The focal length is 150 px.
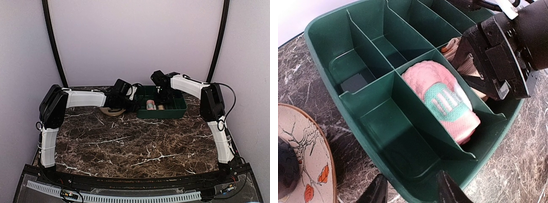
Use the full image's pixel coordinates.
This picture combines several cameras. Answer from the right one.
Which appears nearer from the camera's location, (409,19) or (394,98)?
(394,98)

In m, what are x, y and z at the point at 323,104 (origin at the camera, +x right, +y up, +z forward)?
(-0.122, -0.003, 0.180)

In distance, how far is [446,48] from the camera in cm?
17.1

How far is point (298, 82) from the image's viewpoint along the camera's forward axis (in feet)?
0.604

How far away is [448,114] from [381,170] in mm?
82

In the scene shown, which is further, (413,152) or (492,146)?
(413,152)

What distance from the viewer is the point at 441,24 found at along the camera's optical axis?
201 millimetres

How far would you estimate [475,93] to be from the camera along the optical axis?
148 millimetres

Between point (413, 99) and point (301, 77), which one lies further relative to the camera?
point (301, 77)

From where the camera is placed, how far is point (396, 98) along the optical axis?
18.5 cm

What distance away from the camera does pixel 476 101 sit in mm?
150

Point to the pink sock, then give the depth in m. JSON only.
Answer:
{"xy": [450, 105], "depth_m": 0.138}

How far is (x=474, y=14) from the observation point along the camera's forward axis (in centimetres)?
23.7

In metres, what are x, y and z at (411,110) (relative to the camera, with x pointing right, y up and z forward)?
(0.002, -0.009, 0.167)

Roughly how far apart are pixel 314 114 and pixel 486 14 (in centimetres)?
34.1

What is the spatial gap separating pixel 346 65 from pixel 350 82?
31mm

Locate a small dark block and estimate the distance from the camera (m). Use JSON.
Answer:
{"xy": [354, 82], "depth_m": 0.200}

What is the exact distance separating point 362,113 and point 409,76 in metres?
0.075

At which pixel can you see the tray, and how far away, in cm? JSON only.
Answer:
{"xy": [303, 156], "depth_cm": 13.9}

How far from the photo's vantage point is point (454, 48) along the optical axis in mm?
167
